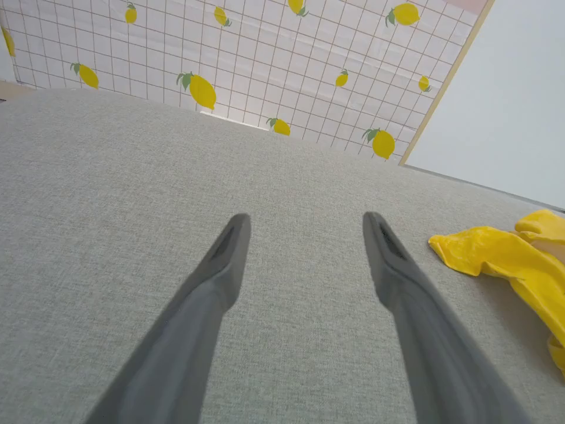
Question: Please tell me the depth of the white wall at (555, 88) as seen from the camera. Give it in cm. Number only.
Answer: 90.7

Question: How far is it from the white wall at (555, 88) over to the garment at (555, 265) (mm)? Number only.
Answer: 1119

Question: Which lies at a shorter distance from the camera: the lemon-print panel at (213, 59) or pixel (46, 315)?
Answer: pixel (46, 315)

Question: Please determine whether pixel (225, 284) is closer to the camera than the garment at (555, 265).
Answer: Yes.

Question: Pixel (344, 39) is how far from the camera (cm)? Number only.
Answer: 74.2

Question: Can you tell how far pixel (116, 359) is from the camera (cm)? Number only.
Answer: 15.0

